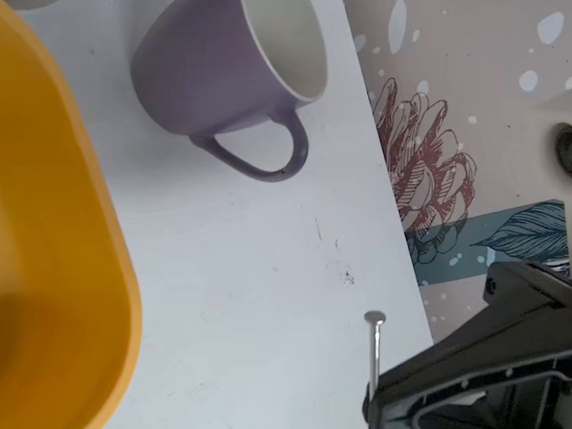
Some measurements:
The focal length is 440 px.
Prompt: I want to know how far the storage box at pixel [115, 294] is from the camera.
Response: Roughly 19.0 centimetres

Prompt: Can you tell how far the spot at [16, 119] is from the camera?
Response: Roughly 19.9 centimetres

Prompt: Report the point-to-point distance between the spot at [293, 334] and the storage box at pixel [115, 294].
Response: Roughly 20.8 centimetres

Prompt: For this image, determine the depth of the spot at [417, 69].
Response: Roughly 64.2 centimetres

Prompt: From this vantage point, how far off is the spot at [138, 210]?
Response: Roughly 28.3 centimetres

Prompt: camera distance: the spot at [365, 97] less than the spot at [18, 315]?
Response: No

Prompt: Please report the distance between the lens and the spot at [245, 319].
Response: Roughly 33.3 centimetres

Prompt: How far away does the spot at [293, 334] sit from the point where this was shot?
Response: Roughly 37.3 centimetres

